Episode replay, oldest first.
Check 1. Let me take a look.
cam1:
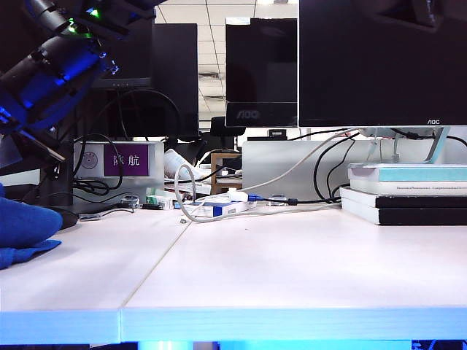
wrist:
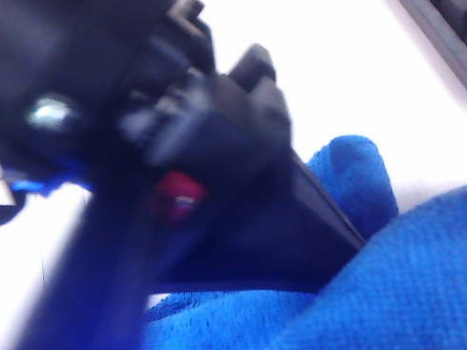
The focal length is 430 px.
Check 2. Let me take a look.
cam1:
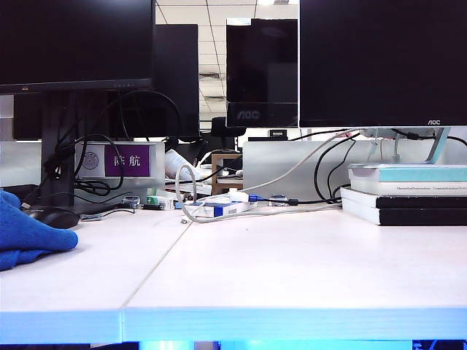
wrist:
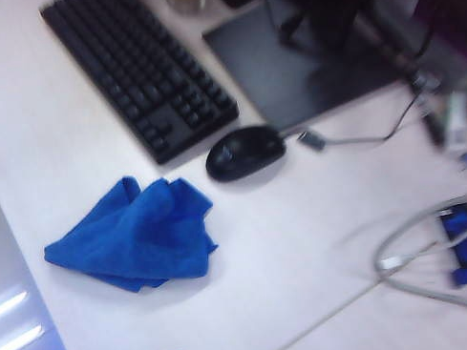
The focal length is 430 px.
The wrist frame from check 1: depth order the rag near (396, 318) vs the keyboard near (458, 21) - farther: The keyboard.
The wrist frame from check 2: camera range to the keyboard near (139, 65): 63.3 cm.
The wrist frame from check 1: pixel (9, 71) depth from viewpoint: 8.5 cm.
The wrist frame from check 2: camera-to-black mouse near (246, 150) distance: 56.3 cm.
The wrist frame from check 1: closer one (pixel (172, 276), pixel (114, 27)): Pixel (114, 27).
